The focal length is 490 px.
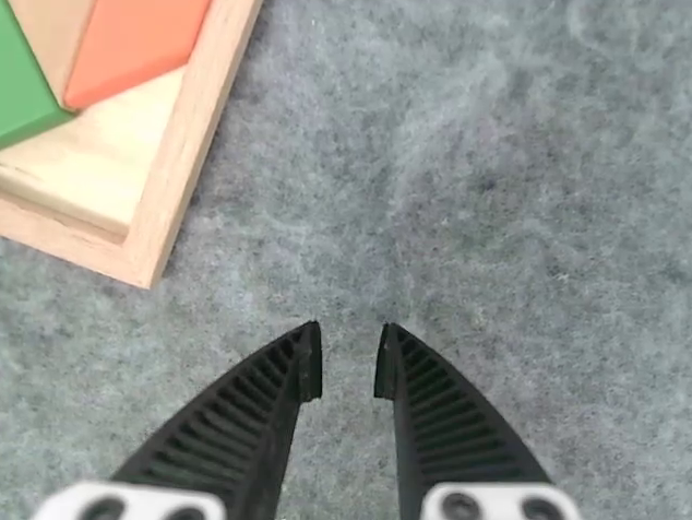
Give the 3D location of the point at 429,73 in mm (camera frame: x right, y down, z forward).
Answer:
(23, -52, 138)

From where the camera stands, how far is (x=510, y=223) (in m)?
0.145

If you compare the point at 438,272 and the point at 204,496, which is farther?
the point at 438,272

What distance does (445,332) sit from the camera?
0.486 ft

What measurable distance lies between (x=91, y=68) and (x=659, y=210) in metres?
0.161

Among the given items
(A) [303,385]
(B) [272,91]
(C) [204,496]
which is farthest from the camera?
(B) [272,91]

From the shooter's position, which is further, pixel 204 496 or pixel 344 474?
pixel 344 474

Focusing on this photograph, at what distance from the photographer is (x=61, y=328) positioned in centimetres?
14.4

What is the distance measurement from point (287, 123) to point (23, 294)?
0.090 m

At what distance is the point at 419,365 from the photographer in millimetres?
114

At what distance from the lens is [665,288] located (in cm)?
15.0

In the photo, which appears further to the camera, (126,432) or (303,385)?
(126,432)

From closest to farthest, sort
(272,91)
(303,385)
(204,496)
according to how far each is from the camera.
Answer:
(204,496) < (303,385) < (272,91)

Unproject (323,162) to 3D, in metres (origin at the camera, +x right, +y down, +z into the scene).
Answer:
(-0.006, -0.028, 0.140)

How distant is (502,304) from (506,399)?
3.0 centimetres

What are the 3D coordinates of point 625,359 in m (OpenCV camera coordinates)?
(0.085, 0.030, 0.152)

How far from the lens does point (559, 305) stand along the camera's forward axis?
0.149 m

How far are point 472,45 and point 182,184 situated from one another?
0.087 meters

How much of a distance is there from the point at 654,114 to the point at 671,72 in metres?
0.012

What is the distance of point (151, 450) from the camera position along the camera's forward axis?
83 millimetres

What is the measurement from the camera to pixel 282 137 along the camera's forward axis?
0.457 ft

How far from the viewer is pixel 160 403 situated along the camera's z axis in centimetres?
14.6

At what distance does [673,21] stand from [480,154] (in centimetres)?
6.4
